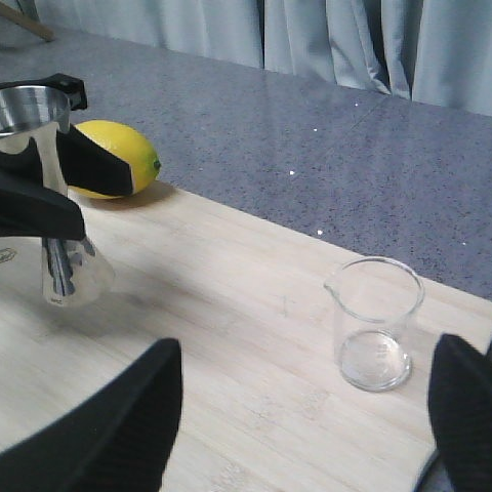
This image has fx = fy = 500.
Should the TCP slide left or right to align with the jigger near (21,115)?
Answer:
left
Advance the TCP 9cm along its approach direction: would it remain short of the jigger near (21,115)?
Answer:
yes
